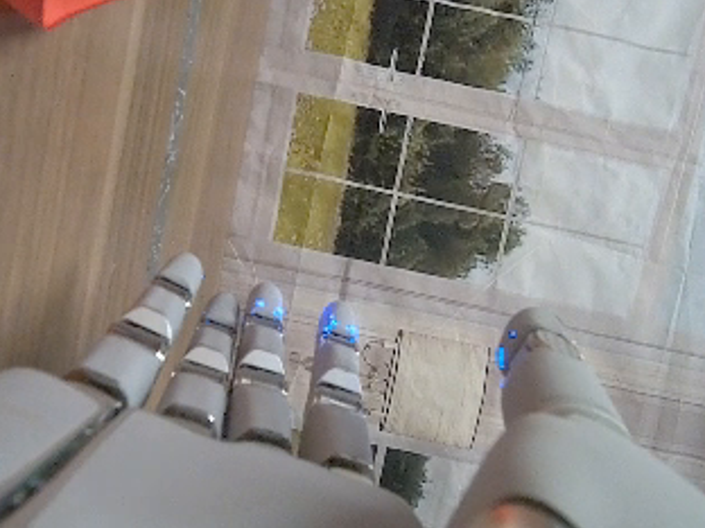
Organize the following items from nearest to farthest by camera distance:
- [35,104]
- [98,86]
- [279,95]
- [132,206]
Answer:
[35,104], [98,86], [132,206], [279,95]

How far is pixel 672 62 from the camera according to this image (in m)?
0.604

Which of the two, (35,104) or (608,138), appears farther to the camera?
(608,138)

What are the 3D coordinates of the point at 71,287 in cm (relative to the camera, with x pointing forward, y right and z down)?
(19.5, -11.5, 0.9)

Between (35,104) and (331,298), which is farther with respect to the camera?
(331,298)

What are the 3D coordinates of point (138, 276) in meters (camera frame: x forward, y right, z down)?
(0.276, -0.122, 0.007)

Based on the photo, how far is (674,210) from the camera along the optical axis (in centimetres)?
60.6

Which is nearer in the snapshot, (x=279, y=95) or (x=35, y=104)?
(x=35, y=104)

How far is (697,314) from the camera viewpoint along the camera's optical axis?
2.004 ft

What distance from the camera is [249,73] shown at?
51.6cm

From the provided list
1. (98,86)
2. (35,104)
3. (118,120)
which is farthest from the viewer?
(118,120)

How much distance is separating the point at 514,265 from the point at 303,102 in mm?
289

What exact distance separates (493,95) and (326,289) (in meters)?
0.268

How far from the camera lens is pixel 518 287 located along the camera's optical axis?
0.591 m

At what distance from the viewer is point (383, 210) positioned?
22.69 inches

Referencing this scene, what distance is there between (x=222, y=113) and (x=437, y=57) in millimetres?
271

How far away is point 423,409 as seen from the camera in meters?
0.578

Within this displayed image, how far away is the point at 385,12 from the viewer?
0.579 m

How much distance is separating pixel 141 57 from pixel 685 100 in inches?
23.46

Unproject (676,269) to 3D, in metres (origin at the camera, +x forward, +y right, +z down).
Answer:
(0.608, 0.366, 0.010)

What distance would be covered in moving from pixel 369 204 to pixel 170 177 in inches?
11.65

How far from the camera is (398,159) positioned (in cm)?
57.9

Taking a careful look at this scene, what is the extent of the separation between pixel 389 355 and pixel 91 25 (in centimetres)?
45.0
